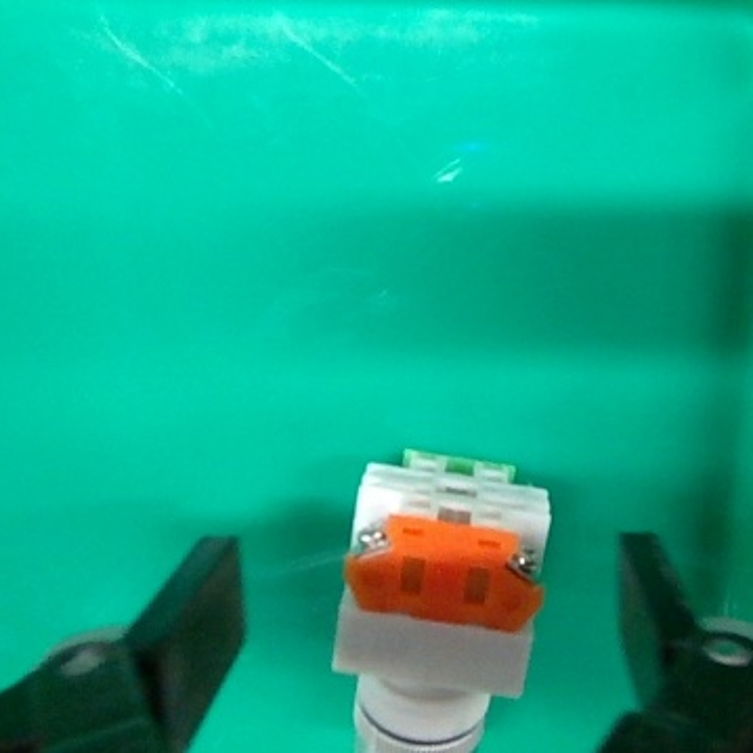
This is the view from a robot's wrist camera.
Based on the hand-eye camera, up or down to aim at the green tray at 263,149? -> The gripper should go up.
Relative to my fingertips, how far to the side is the green tray at 263,149? -> My estimate is 3.2 centimetres to the left.
The green tray at 263,149 — depth? -> About 15.8 centimetres.
